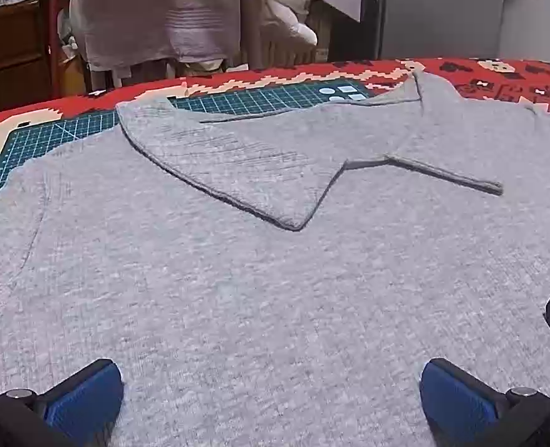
pixel (402, 302) range from camera: 18 cm
the grey shirt at (275, 270) vs pixel (431, 186) nearer: the grey shirt at (275, 270)
distance camera to pixel (295, 1): 81 cm
distance camera to pixel (160, 188): 25 cm
pixel (160, 188)–the grey shirt at (275, 270) distance: 9 cm
measured depth of pixel (465, 116): 33 cm
